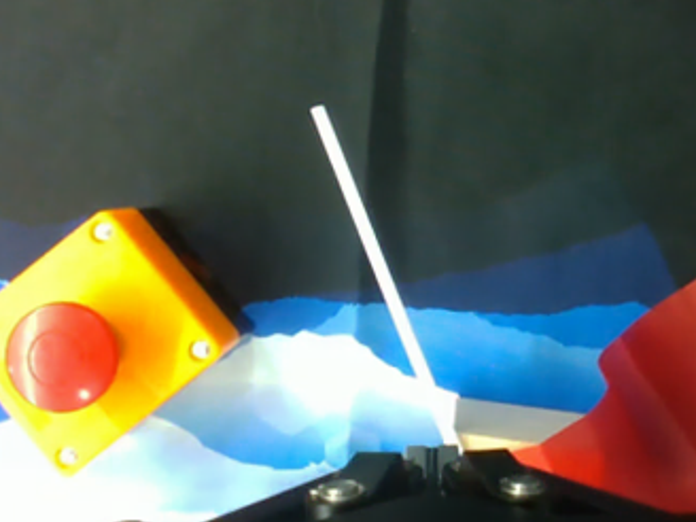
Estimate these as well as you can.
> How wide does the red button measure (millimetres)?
38
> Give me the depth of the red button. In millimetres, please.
341
